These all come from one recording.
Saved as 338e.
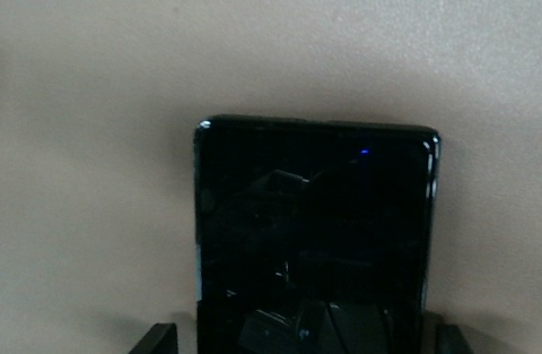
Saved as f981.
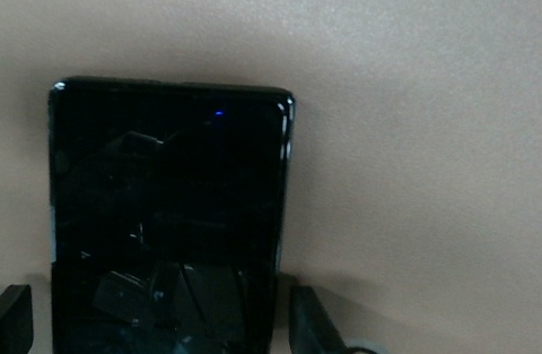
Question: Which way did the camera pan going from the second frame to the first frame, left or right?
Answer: Left.

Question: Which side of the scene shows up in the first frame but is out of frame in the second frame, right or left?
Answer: Left.

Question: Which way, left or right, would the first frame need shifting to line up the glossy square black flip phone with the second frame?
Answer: Left.

